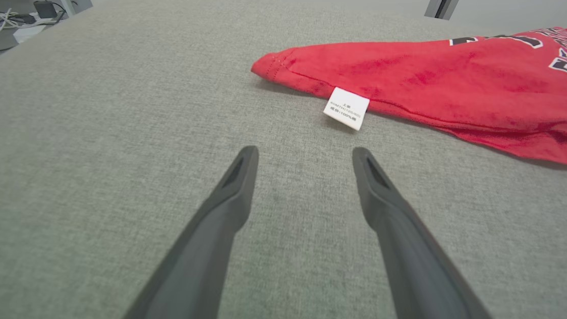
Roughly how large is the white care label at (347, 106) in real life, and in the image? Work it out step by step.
True size ~ 2.6 cm
Endpoints: (330, 98), (364, 115)
Size in the image = sqrt((364 - 330)**2 + (115 - 98)**2) = 38 px
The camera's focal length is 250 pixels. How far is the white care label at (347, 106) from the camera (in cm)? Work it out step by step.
Depth = focal length * true size / size in the image = 250 * 2.6 / 38 = 17.1 cm
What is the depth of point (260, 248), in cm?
11.7
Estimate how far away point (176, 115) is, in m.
0.166
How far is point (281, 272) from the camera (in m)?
0.112
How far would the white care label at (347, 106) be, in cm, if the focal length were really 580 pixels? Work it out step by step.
Depth = focal length * true size / size in the image = 580 * 2.6 / 38 = 39.7 cm
